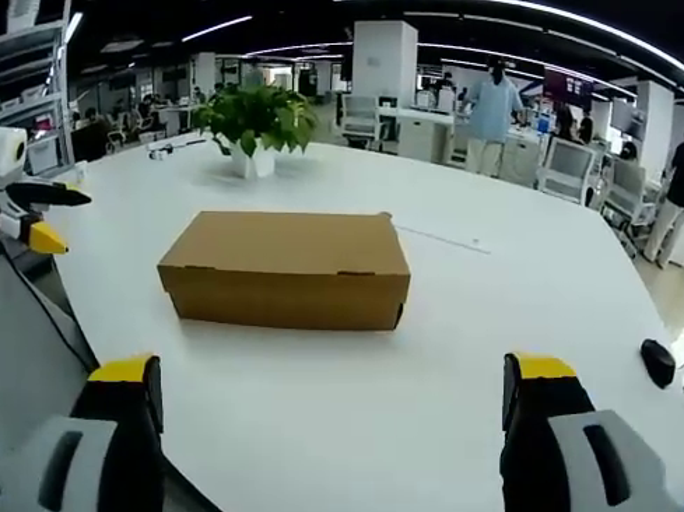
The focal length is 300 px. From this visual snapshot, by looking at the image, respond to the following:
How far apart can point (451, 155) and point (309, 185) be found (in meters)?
2.583

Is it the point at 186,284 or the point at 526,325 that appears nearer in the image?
the point at 186,284

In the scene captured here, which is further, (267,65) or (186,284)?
(267,65)

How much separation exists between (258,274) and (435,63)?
6887 millimetres

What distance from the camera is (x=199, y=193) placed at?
74.7 cm

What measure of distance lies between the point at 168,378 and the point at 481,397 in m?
0.350

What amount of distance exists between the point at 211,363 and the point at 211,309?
0.071m

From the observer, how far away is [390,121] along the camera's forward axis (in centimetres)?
341.9

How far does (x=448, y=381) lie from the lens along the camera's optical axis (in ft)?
0.983

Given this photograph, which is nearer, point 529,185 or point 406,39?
point 529,185

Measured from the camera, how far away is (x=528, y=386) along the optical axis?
7.5cm

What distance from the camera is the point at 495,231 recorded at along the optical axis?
61.4 centimetres

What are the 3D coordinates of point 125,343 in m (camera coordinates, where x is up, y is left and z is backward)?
(-0.123, 0.282, -0.300)

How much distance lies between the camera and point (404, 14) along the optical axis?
4.056m

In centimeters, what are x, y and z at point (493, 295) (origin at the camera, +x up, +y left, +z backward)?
(-6.8, -24.1, -42.7)

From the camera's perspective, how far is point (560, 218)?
70.5 centimetres

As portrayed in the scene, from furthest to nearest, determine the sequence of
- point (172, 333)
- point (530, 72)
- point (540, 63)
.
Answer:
point (530, 72), point (540, 63), point (172, 333)

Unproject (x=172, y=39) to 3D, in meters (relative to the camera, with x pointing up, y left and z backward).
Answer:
(4.520, 3.600, -4.226)

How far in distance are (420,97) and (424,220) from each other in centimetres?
546.7

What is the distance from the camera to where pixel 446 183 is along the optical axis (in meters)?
0.875

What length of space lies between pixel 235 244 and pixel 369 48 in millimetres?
5905

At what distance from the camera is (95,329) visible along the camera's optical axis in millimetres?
305

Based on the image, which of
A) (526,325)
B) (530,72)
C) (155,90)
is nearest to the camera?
(526,325)
